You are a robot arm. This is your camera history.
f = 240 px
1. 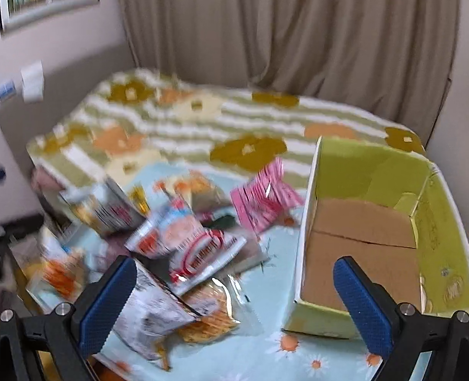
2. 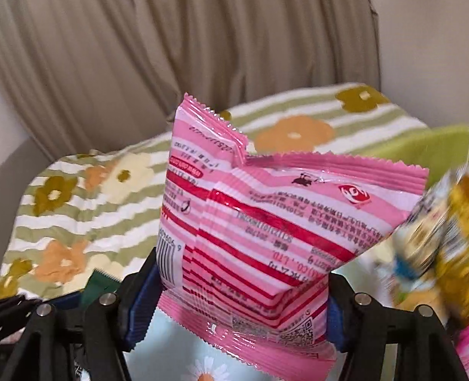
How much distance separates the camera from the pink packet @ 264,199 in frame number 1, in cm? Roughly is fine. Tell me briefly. Looks like 39 cm.
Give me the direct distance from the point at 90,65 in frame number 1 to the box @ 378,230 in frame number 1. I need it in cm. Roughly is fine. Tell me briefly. About 169 cm.
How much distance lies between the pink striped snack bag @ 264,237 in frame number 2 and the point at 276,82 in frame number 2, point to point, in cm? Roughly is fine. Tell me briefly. approx 130 cm
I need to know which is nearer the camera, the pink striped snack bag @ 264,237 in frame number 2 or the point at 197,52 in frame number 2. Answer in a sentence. That would be the pink striped snack bag @ 264,237 in frame number 2.
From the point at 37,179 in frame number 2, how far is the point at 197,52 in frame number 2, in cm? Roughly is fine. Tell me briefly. Roughly 116 cm.
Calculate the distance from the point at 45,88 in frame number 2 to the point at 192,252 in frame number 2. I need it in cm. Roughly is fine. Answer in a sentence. I get 162 cm.
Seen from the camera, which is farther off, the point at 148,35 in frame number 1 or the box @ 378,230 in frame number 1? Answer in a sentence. It's the point at 148,35 in frame number 1.
